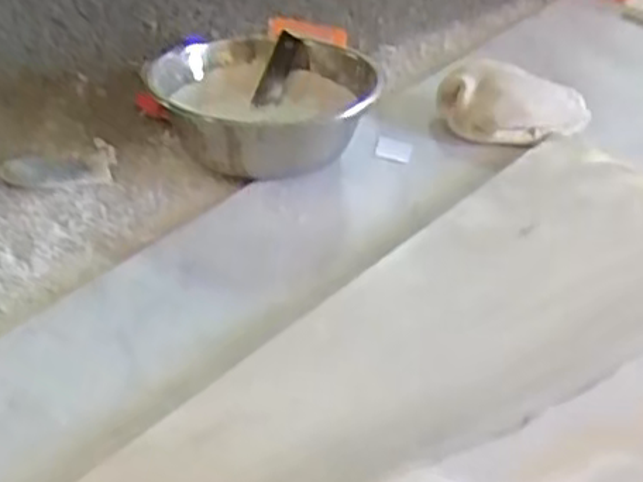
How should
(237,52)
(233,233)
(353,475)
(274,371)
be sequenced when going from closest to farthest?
(353,475) → (274,371) → (233,233) → (237,52)

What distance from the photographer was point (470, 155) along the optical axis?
60.8 cm

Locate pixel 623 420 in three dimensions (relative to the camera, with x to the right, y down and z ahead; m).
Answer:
(0.140, 0.084, 0.412)

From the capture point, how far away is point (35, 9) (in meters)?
0.739

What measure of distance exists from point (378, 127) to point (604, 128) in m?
0.169

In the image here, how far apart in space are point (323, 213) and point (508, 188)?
12.1cm

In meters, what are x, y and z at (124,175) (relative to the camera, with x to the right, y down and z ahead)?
(-0.123, -0.041, 0.542)

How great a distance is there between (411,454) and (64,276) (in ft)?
0.673

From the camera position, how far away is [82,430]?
36.8cm

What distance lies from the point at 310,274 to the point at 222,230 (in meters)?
0.057

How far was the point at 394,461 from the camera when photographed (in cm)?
36.9

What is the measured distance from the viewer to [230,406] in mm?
379

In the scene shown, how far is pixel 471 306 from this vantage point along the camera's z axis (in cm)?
46.6

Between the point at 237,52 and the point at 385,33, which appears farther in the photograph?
the point at 385,33

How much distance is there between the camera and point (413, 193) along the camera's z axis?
57.6cm

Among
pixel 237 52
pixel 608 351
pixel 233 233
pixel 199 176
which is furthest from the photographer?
pixel 237 52

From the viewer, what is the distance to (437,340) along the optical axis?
436mm

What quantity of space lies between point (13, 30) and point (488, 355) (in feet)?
1.575

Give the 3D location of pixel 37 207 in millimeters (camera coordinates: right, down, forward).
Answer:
(-165, -19, 502)

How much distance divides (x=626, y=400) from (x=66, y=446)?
0.854 ft

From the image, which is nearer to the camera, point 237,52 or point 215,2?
point 237,52

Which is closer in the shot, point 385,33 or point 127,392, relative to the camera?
point 127,392

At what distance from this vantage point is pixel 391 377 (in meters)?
0.409
